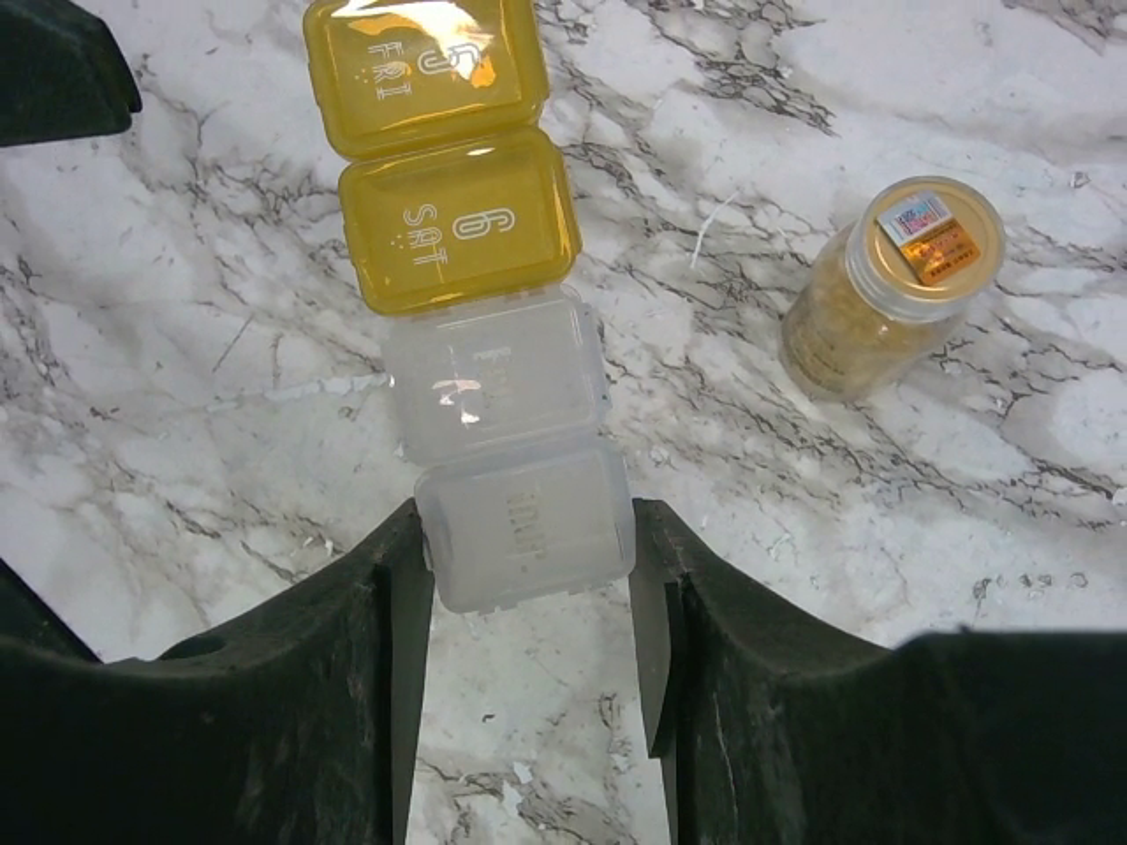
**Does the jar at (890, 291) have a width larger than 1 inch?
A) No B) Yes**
B)

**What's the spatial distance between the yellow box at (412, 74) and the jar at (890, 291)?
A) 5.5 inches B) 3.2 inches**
A)

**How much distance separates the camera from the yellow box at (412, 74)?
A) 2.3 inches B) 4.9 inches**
B)

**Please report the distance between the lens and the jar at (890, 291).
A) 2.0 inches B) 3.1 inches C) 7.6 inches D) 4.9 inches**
C)

